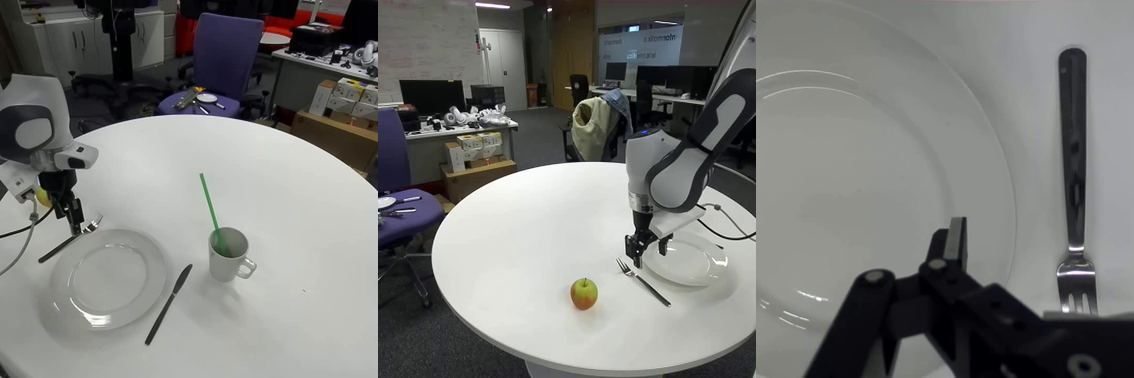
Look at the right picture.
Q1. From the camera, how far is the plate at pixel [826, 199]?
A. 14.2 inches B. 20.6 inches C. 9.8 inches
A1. C

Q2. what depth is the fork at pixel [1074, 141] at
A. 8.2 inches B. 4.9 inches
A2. A

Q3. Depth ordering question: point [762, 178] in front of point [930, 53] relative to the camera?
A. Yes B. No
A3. B

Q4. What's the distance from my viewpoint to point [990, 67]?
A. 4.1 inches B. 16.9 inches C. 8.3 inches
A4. C

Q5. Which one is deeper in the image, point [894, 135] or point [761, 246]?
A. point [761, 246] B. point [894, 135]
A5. A

